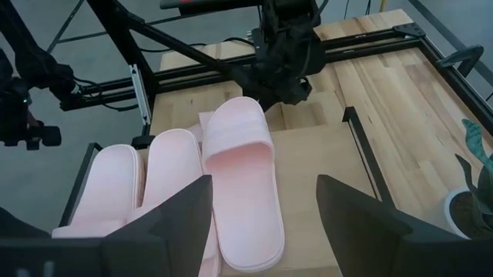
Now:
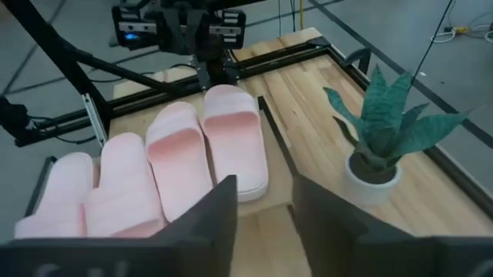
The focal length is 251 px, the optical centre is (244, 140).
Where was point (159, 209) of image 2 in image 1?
[214, 243]
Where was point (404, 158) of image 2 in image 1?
out of view
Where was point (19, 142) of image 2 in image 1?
[64, 107]
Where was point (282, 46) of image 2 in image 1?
[360, 30]
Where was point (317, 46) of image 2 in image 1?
[407, 36]
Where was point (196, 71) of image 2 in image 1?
[254, 50]
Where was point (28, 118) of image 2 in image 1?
[73, 81]
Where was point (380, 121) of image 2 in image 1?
out of view
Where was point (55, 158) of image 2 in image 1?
[99, 146]
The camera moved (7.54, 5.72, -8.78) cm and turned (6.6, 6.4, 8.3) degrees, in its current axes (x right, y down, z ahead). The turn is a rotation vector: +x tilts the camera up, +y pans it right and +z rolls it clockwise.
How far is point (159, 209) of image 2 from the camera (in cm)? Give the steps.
In image 1: (214, 243)
Lens distortion: small
Corrected for the turn = (214, 243) rotated by (-6.6, -6.4, -8.3) degrees = (201, 286)
Shift in y = 286 - 209 = 77 px
Pixels from centre = 286 - 140 = 146 px
Depth = (focal length × move down - pixels from centre × move ahead) / shift = (251 × 5.72 - 146 × (-8.78)) / 77 = (1435.72 - (-1281.88)) / 77 = 2717.6 / 77 = 35.3 cm
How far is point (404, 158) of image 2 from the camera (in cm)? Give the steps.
In image 1: out of view, so can't triangulate
Estimated depth ≈ 53.8 cm
